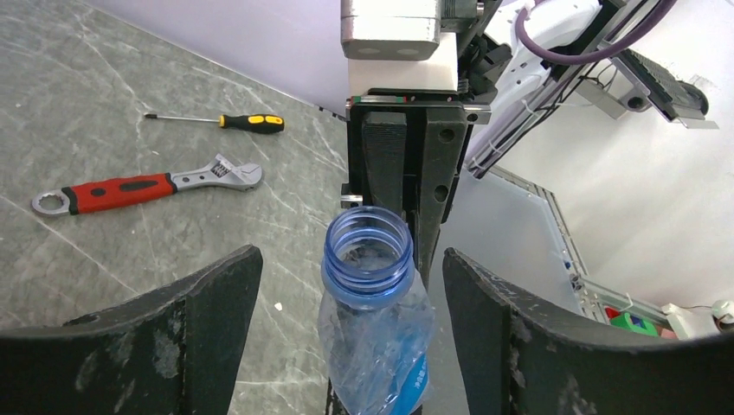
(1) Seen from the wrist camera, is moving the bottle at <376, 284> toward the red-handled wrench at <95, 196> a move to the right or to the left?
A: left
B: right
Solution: A
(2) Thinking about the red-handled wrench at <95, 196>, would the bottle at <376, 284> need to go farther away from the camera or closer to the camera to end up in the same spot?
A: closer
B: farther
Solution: B
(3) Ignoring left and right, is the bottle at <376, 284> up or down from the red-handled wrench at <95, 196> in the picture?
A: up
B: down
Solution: B
